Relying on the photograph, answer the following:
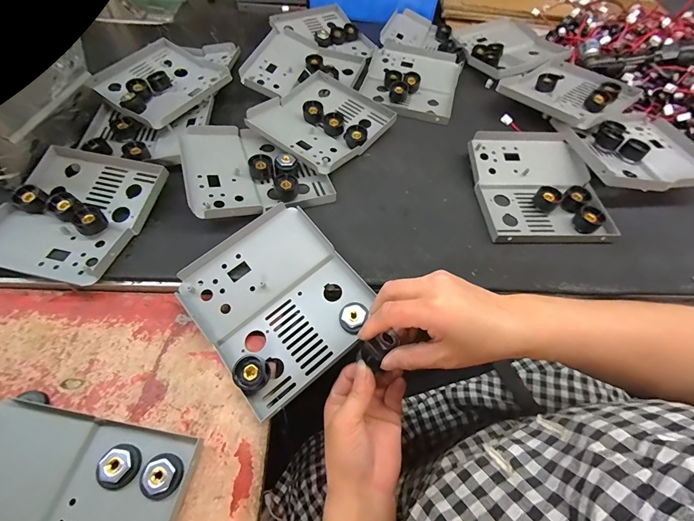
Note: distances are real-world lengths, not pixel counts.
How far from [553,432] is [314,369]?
0.20 metres

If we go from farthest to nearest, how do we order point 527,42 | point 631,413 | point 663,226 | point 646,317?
point 527,42, point 663,226, point 646,317, point 631,413

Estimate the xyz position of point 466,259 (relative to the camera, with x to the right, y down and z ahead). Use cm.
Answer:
(14.0, -0.1, 39.0)

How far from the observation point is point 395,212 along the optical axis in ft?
1.39

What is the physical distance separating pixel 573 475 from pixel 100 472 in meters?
0.33

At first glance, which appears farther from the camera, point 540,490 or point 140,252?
point 140,252

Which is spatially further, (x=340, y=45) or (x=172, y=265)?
(x=340, y=45)

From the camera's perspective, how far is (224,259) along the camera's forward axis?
14.21 inches

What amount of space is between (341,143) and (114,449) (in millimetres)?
425

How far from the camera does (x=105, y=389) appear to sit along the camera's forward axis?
1.020ft

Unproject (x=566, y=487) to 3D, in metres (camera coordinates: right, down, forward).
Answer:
(0.125, 0.129, 0.190)

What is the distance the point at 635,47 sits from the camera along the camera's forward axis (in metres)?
0.58

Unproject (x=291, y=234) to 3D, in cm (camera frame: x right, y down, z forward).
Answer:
(-6.3, -2.9, 37.5)

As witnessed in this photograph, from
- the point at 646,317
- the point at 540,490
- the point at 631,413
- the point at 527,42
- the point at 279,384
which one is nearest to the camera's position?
the point at 540,490

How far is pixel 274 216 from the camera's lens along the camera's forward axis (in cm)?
37.8

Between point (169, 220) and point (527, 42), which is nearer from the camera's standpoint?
point (169, 220)

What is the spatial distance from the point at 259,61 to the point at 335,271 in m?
0.43

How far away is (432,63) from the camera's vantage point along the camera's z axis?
2.024 ft

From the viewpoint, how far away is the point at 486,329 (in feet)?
0.78

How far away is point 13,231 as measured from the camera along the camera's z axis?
1.257 ft

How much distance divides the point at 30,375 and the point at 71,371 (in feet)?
0.12

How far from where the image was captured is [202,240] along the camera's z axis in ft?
1.29

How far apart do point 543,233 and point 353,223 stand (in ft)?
0.79
